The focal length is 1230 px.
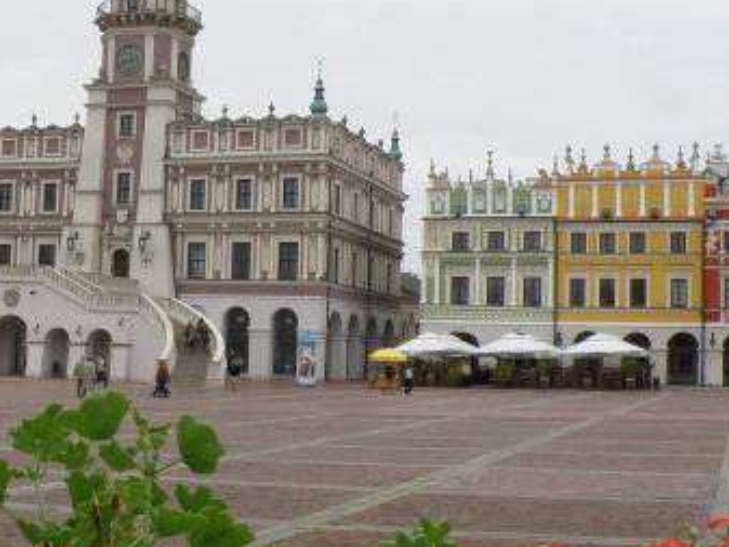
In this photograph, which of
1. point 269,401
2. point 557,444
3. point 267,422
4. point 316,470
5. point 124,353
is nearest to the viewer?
point 316,470

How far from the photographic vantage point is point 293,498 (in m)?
12.2

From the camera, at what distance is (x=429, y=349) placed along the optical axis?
5007 centimetres

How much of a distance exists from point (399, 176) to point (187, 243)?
16.6 m

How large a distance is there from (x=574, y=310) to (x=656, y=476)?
49527mm

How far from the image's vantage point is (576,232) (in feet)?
213

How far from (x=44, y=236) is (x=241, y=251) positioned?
10.8 m

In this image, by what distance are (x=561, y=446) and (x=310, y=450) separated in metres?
4.32

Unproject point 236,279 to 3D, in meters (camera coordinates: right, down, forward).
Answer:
(-6.12, 0.31, 58.44)

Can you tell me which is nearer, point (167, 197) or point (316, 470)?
point (316, 470)

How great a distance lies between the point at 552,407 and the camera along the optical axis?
116ft

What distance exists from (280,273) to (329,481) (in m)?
44.4

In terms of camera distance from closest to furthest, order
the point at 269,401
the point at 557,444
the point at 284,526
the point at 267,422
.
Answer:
the point at 284,526
the point at 557,444
the point at 267,422
the point at 269,401

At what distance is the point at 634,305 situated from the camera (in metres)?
64.3

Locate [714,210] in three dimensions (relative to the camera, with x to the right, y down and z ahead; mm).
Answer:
(17097, -3143, 64293)

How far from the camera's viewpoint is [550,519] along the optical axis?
11.4m

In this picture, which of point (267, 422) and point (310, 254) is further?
point (310, 254)

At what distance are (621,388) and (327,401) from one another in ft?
64.8

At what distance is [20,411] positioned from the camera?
2574 centimetres

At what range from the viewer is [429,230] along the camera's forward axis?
216 feet

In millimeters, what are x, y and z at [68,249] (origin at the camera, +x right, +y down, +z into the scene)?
(-14607, -1167, 59241)

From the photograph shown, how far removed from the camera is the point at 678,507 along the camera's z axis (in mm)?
12424
